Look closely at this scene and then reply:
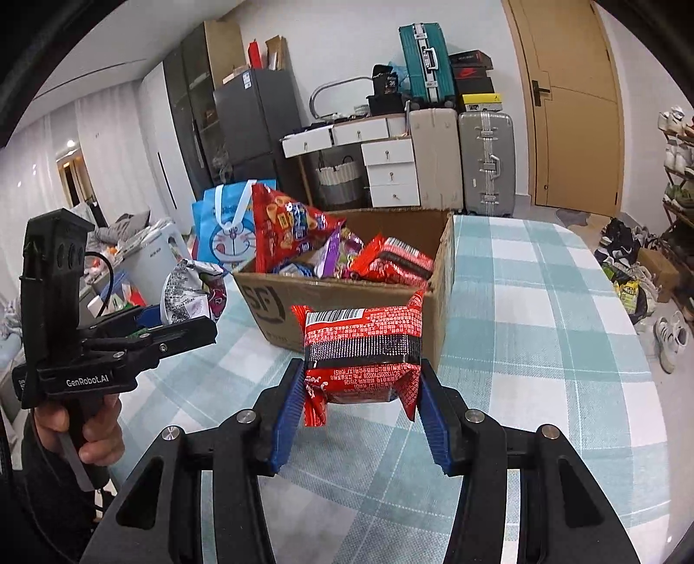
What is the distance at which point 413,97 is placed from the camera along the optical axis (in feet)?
4.817

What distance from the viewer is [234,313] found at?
403mm

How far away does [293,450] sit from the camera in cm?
20.5

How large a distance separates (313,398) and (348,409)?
139 millimetres

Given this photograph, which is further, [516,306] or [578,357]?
[516,306]

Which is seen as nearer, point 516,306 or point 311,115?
point 516,306

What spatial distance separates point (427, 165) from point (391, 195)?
407mm

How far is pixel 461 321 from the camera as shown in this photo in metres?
0.301

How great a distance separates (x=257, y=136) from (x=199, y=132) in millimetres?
963

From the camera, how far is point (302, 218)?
25.8 cm

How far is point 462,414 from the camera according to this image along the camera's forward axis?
78 millimetres

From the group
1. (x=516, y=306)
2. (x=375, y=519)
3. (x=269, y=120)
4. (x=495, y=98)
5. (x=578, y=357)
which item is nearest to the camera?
(x=375, y=519)

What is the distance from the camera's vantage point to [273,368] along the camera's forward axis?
0.960 feet

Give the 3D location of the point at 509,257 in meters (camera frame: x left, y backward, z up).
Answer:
(-0.253, -0.397, 0.074)

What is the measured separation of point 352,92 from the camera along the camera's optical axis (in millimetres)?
1780

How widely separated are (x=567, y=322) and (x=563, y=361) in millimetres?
68

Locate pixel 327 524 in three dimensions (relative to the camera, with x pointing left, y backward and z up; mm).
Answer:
(24, -146, -168)

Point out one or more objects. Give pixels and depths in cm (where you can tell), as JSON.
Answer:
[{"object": "red packet", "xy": [362, 352], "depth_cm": 10.7}, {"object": "cardboard box", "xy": [347, 304]}, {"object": "checked counter", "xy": [542, 304], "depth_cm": 29.2}]
